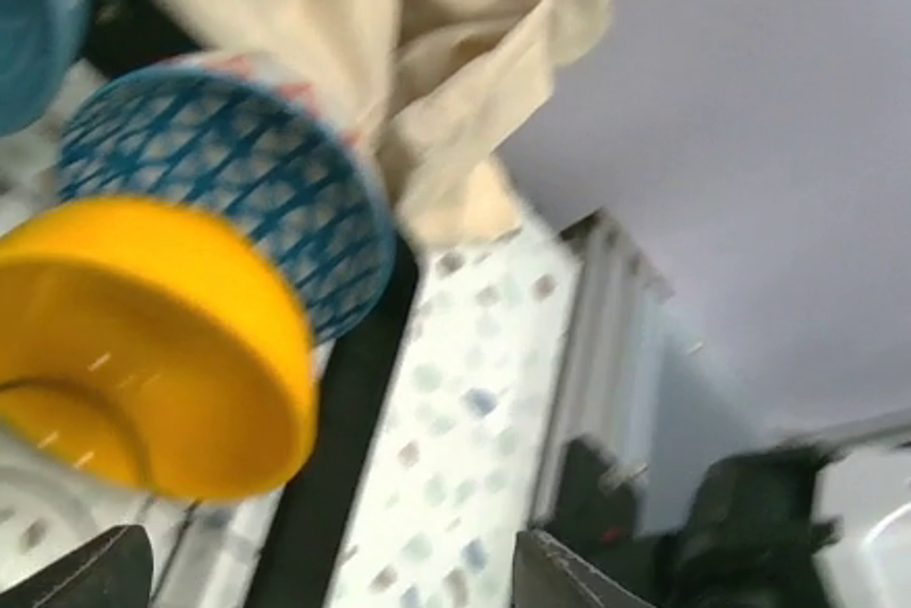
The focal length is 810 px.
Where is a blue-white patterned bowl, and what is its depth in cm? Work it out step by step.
Pixel: (221, 133)
Edge pixels: (99, 91), (393, 255)
Size in pixels = √((393 − 99)² + (255 − 91)²) = 337 px
Real size ≈ 10.4 cm
Depth = focal length × real size ÷ size in pixels = 810 × 10.4 ÷ 337 = 25.0 cm
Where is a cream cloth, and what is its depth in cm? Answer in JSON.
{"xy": [432, 19], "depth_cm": 40.2}
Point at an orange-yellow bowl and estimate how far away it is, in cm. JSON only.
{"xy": [175, 374], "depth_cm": 24.9}
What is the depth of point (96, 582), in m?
0.119
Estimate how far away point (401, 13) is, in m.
0.406
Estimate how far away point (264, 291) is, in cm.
21.9
